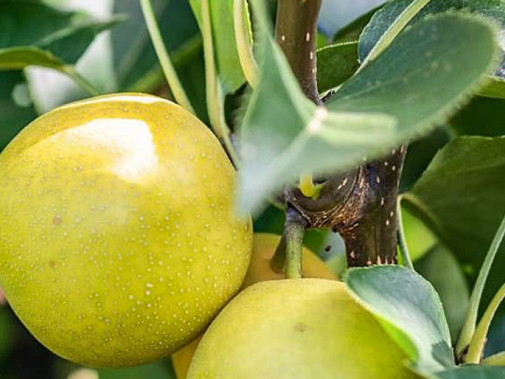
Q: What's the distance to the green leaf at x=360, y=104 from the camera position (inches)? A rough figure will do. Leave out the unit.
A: 15
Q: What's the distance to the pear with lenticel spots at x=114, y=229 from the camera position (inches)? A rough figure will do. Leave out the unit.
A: 17
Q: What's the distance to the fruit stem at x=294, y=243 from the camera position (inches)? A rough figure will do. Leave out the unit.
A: 18
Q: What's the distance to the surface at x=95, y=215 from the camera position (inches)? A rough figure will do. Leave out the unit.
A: 17
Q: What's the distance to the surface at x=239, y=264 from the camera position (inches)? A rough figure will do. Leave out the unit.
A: 18
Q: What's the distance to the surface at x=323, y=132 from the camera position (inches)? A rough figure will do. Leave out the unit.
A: 14
